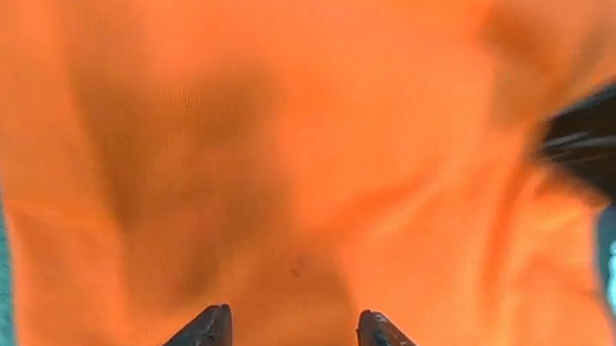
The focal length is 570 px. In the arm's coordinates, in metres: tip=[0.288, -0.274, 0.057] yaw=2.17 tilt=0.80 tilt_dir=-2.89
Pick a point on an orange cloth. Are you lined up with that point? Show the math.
Orange cloth: at (273, 108)
Spot straight below the gripper: (277, 314)
Offset right in the image: about 0.002 m
Offset up in the image: about 0.059 m
Image right, in the arm's axes = (cos(yaw), sin(yaw)) = (cos(2.17), sin(2.17)) = (-0.564, 0.826)
Image up, in the arm's axes = (-sin(yaw), cos(yaw)) = (-0.826, -0.564)
Move = offset right * image right + offset up * image up = 0.002 * (-0.564, 0.826) + 0.059 * (-0.826, -0.564) = (-0.050, -0.032) m
Goal = tip + move = (0.288, -0.274) + (-0.050, -0.032) = (0.238, -0.306) m
Distance to move = sqrt((-0.050)^2 + (-0.032)^2) = 0.059 m
Lined up (within 0.02 m)? 0.059 >= 0.02, so no
